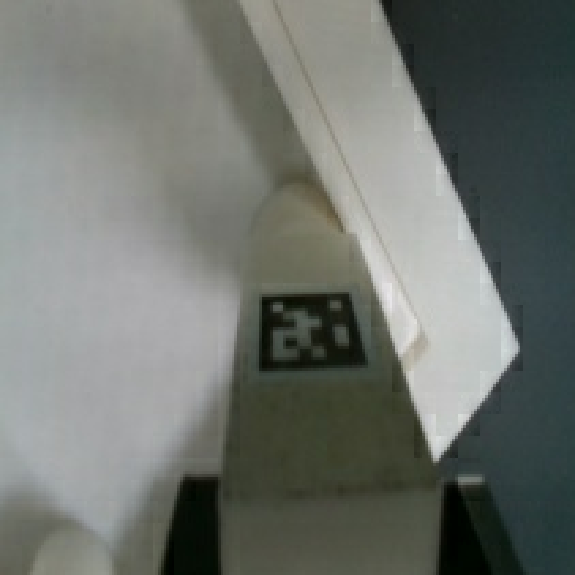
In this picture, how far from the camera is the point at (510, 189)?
~14.9 cm

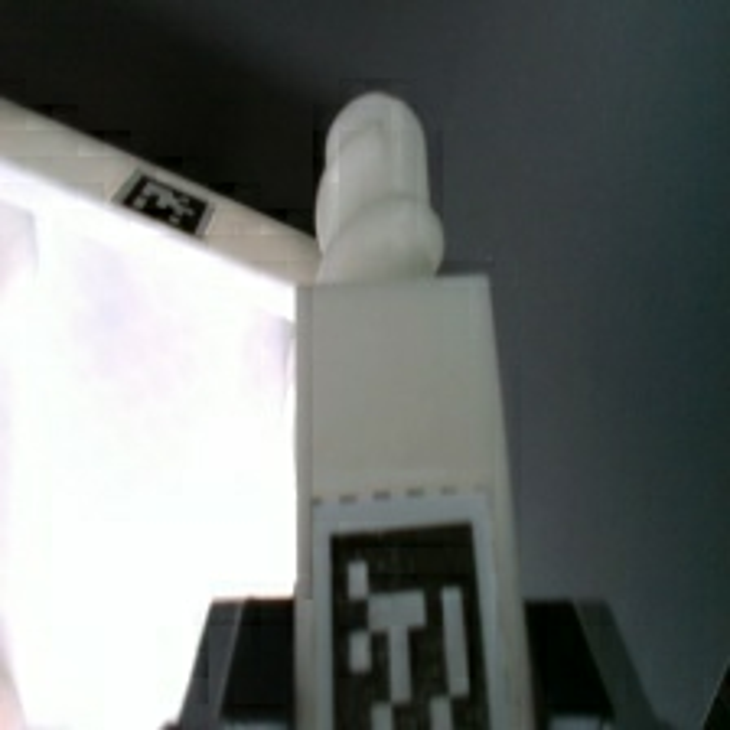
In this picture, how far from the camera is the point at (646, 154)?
~18.0 cm

